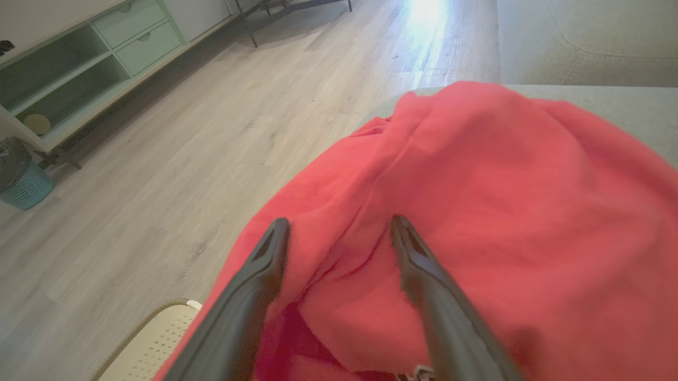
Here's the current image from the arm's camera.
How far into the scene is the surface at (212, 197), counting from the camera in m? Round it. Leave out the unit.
0.87
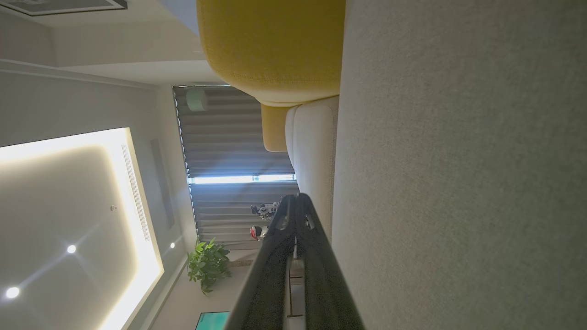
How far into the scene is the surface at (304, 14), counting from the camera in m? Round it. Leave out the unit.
0.49
